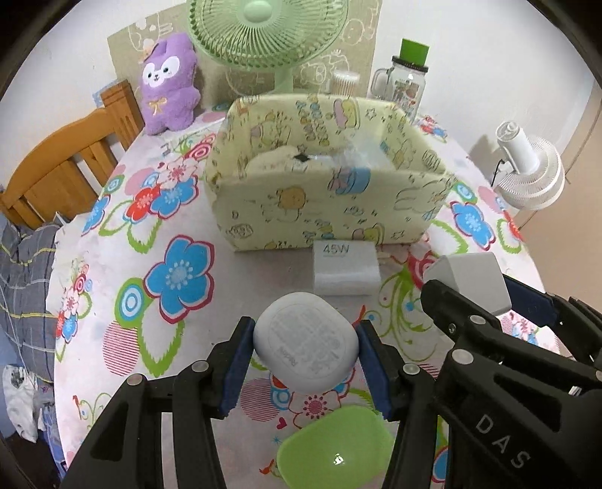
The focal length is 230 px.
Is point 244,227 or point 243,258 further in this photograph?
point 243,258

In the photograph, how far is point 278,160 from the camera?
235 millimetres

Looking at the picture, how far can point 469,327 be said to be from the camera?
0.220ft

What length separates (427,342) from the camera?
0.597ft

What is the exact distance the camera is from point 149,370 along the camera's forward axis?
6.37 inches

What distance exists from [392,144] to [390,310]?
0.612 ft

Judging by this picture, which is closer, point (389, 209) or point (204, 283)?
point (389, 209)

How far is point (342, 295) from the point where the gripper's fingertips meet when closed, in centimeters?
7.5

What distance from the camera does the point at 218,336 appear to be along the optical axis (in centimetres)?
18.3

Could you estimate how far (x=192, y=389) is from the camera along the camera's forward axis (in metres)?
0.06

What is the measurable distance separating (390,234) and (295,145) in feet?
0.54

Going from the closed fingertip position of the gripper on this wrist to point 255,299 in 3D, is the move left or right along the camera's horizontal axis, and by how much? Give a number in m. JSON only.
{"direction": "left", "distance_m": 0.043}

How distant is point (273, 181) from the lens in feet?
0.46

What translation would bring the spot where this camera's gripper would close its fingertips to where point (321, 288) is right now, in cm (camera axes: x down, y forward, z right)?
(-1.4, 5.5, 1.5)

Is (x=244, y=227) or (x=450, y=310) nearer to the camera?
(x=450, y=310)

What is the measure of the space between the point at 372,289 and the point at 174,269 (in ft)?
0.64

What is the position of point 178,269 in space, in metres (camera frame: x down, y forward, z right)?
(0.007, 0.212, -0.127)

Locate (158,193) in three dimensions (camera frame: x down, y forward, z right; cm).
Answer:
(-9.8, 26.8, -20.3)

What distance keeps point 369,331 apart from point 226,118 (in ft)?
0.70

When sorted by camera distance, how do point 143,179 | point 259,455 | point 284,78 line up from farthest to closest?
point 284,78 → point 143,179 → point 259,455

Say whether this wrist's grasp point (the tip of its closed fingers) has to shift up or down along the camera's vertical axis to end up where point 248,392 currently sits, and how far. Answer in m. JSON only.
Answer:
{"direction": "down", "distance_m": 0.069}

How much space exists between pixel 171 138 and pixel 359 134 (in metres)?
0.35

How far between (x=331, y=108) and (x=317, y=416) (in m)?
0.31

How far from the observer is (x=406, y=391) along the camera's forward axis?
0.06 m

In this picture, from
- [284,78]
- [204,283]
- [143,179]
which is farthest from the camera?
[284,78]

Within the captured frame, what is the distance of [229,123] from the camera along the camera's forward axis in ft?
0.59

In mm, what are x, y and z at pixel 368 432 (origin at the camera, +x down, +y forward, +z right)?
(133, 142, 51)
